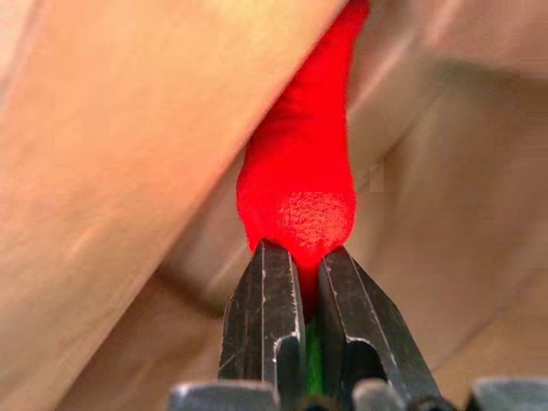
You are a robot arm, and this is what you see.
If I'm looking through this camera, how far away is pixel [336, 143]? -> It's 100 millimetres away.
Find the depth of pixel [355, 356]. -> 63 millimetres or so.
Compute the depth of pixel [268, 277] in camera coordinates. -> Maybe 72 millimetres.
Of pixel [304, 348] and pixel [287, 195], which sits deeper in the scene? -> Pixel [287, 195], it's more distant.
